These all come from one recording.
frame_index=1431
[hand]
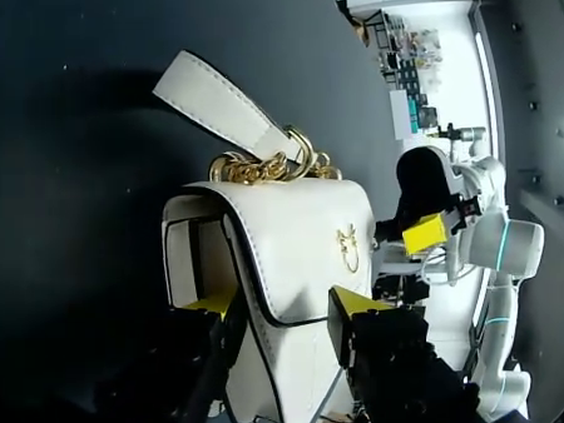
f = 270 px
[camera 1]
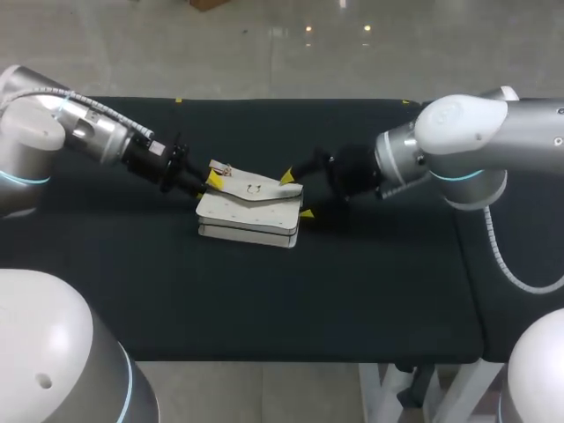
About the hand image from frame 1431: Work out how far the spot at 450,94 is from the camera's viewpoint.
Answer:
About 163.1 in.
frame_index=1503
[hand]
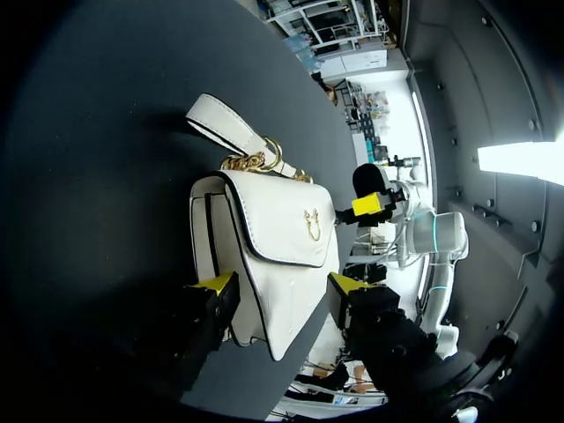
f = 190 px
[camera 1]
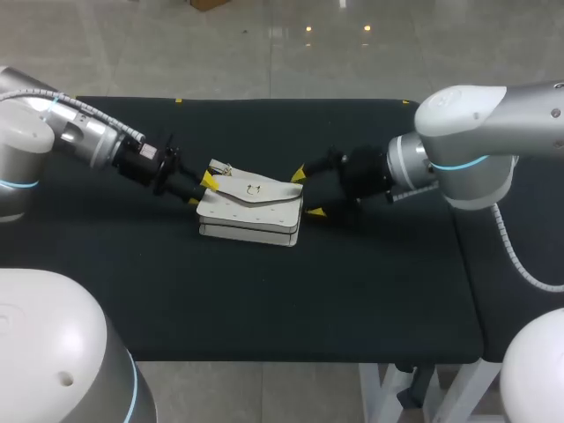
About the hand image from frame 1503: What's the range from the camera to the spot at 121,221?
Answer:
About 3.1 in.
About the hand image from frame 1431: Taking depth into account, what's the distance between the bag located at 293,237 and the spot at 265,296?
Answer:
About 1.5 in.
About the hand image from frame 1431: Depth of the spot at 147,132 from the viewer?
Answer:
About 4.2 in.
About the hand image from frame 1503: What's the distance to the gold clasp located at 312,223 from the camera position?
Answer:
About 7.3 in.
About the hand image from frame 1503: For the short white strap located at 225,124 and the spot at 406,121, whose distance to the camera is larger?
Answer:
The spot at 406,121.
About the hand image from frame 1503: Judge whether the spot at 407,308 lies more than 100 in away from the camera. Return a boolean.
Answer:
True
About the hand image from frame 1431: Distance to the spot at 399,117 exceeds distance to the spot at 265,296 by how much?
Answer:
About 53.8 in.
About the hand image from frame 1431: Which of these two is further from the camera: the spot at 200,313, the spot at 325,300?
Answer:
The spot at 325,300.
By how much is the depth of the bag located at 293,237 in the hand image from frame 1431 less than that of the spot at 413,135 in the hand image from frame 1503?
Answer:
155.6 in.
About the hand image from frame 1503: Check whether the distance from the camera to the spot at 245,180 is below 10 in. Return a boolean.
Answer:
True
